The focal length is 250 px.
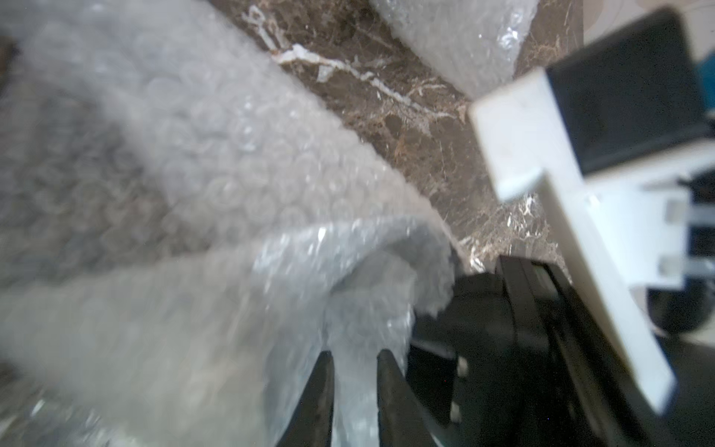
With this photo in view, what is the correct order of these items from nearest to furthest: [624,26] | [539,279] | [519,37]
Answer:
[624,26]
[539,279]
[519,37]

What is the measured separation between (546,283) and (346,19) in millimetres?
177

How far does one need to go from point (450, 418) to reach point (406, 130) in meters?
0.164

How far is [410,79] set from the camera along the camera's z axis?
18.9cm

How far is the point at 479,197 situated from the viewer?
9.65 inches

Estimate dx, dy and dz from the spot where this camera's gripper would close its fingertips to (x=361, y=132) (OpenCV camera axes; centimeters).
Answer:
(0.5, -10.7, 7.1)

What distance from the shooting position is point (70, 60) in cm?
9.0

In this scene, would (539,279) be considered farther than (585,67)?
Yes

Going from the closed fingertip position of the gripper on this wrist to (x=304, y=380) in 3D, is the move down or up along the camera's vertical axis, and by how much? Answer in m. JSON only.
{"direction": "down", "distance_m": 0.027}

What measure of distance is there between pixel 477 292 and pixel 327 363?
70 millimetres

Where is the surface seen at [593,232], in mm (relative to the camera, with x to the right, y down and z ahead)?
(63, 2, 66)

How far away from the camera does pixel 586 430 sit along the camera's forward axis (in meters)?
0.061

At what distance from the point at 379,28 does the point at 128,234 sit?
0.596 ft

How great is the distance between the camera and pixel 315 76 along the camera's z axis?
0.148 meters

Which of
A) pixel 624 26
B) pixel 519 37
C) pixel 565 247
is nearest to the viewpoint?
pixel 624 26

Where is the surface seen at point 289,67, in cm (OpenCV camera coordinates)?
(-3.6, -8.1, 13.9)

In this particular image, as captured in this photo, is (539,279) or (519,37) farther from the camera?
(519,37)

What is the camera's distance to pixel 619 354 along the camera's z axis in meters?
0.071

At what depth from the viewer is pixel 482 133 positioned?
0.076m

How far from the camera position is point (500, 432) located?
0.088m

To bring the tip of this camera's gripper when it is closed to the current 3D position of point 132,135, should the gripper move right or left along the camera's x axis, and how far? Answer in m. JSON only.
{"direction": "left", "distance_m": 0.083}

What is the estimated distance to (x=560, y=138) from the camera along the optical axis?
6.8 cm

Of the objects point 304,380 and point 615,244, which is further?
point 304,380

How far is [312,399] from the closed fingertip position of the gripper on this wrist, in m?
0.027

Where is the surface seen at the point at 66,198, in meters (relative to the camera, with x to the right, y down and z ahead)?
(-0.102, -0.008, 0.088)

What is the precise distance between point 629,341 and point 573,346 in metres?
0.017

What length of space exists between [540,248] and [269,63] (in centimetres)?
36.4
